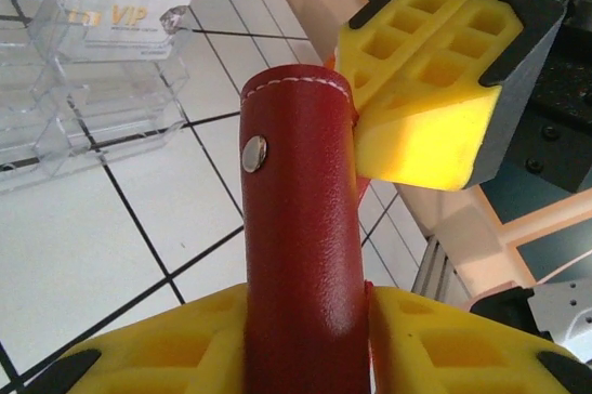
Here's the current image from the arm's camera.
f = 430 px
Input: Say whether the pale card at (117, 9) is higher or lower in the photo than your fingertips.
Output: In the photo, the pale card at (117, 9) appears higher than the fingertips.
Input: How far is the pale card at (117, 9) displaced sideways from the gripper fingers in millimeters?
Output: Roughly 113 millimetres to the left.
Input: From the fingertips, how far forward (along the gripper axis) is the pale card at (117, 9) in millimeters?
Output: Roughly 186 millimetres ahead of the tips.
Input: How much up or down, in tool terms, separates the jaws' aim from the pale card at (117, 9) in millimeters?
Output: 36 millimetres up.
